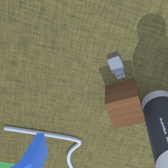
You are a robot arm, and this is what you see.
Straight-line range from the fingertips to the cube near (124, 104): 11 cm.
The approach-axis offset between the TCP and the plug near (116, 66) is 13 cm.
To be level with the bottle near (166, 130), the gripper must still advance 7 cm.
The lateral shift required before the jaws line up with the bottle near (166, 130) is 6 cm to the right.
